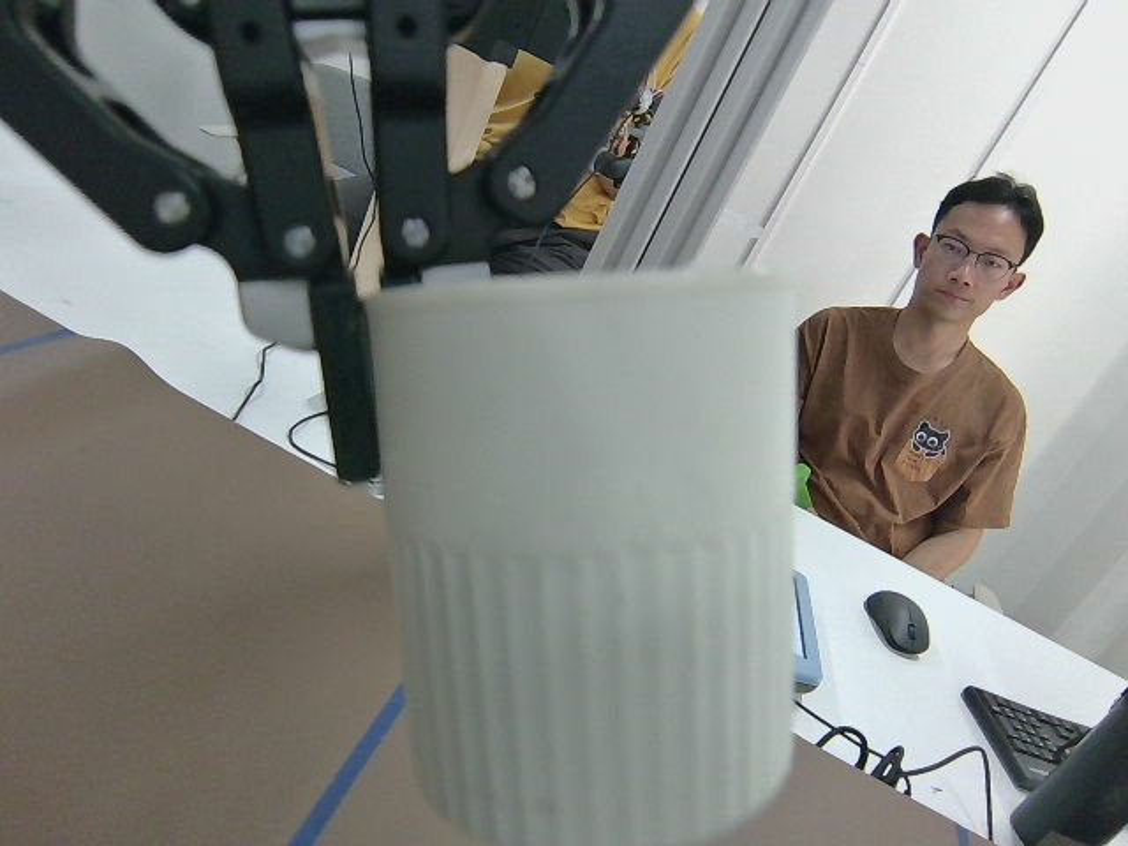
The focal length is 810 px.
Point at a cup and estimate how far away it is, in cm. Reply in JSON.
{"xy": [589, 430], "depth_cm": 11.3}
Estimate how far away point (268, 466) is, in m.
0.63
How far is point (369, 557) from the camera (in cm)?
59.0
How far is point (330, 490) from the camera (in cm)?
63.8
